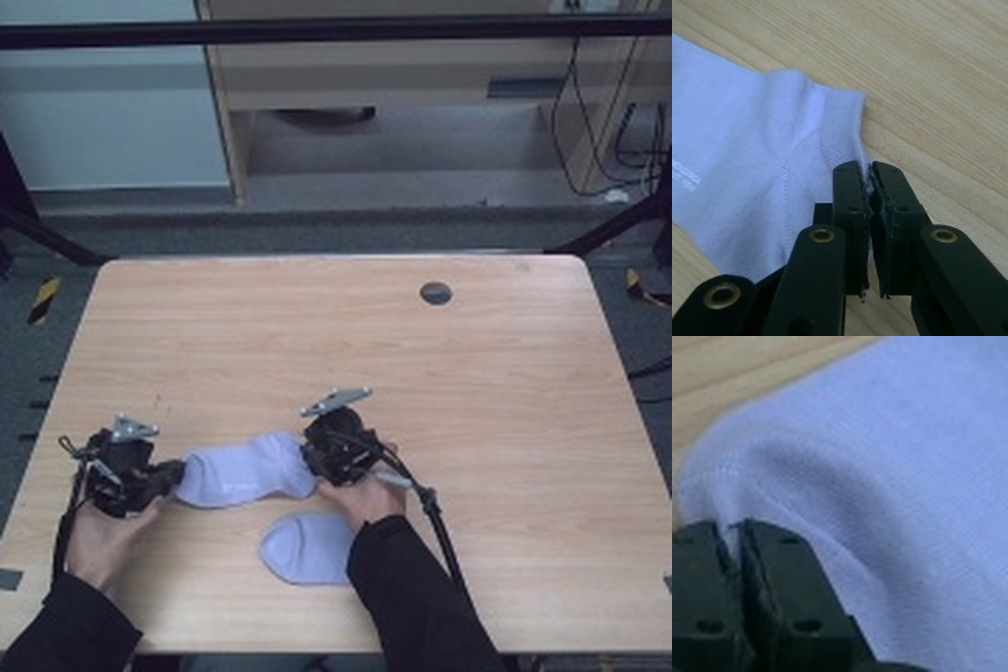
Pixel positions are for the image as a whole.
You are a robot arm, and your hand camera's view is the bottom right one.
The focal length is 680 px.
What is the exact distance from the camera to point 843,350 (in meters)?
0.156

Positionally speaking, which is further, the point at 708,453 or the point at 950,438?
the point at 950,438

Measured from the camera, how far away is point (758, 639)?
0.084 m

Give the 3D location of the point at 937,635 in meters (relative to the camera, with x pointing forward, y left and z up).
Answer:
(0.111, -0.014, -0.020)

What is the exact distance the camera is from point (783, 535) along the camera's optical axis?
0.329ft

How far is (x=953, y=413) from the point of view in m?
0.148

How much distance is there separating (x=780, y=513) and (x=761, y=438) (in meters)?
0.013

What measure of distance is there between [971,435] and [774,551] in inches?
2.54

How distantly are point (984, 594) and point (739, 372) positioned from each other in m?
0.068

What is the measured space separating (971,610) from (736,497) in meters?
0.040

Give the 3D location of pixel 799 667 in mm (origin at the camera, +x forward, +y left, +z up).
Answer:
(77, 5, -18)

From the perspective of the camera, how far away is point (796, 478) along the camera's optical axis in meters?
0.117

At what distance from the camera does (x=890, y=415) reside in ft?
0.461

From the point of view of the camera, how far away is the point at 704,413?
0.140 metres

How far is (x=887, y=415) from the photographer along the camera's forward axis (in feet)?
0.459

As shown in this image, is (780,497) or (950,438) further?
(950,438)

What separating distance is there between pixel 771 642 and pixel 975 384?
0.094m

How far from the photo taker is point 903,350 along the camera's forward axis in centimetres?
15.5

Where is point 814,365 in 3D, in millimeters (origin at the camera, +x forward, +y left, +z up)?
(153, 6, 30)

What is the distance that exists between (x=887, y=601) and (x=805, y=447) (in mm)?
29
